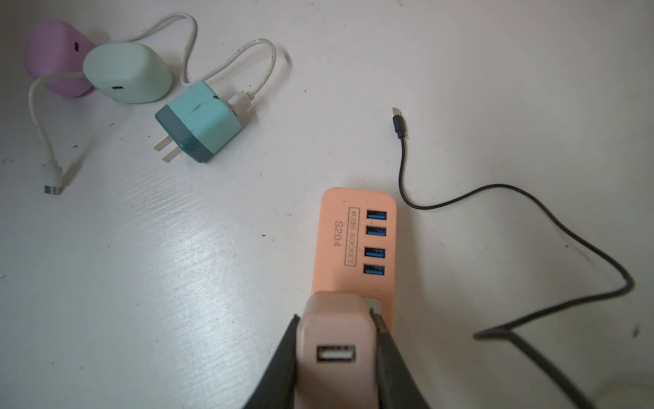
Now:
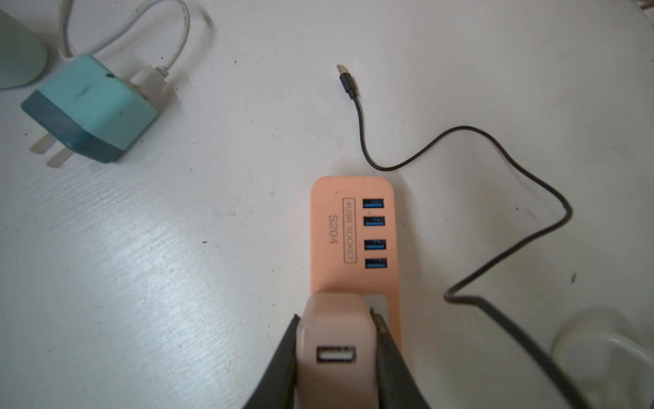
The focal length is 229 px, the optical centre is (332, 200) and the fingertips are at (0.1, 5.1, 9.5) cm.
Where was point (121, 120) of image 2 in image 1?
[217, 130]
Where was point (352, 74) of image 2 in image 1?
[404, 117]
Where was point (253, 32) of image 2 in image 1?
[322, 69]
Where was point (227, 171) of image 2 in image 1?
[288, 179]
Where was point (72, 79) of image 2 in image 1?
[190, 98]
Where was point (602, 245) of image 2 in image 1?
out of view
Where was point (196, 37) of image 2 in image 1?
[277, 71]
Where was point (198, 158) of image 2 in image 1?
[266, 165]
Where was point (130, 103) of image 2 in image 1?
[225, 118]
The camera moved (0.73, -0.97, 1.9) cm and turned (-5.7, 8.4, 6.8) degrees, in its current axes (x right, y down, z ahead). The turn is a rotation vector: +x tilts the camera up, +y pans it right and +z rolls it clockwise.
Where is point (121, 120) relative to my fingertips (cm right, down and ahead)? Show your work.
In image 1: (217, 130)
Lens distortion: small
Without the rotation = (217, 130) rotated by (5.7, -8.4, -6.8) degrees = (156, 114)
Shift in x = 156 - 121 = 35 px
Pixels from centre = 156 - 332 = -176 px
Depth = (focal length * move right - pixels from centre * move ahead) / shift = (229 * 0.73 - (-176) * 1.9) / 35 = (167.17 - (-334.4)) / 35 = 501.57 / 35 = 14.3 cm
Right of the camera: about -13.2 cm
Down from the camera: about -4.7 cm
From the fingertips = (right, down, depth) - fingertips = (-13.2, -4.7, 14.3) - (0.1, 5.1, 9.5) = (-13.3, -9.8, 4.8) cm
Is that point where the fingertips would close? no
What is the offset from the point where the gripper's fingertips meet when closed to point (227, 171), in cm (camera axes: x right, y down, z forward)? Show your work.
In image 1: (288, 179)
Lens distortion: small
Without the rotation = (288, 179) rotated by (5.7, -8.4, -6.8) degrees = (247, 162)
Shift in x = 247 - 227 = 20 px
Pixels from centre = 247 - 332 = -85 px
Depth = (focal length * move right - pixels from centre * move ahead) / shift = (229 * 0.73 - (-85) * 1.9) / 20 = (167.17 - (-161.5)) / 20 = 328.67 / 20 = 16.4 cm
Right of the camera: about -7.5 cm
Down from the camera: about -1.9 cm
From the fingertips = (right, down, depth) - fingertips = (-7.5, -1.9, 16.4) - (0.1, 5.1, 9.5) = (-7.6, -7.0, 6.9) cm
Is that point where the fingertips would close? no
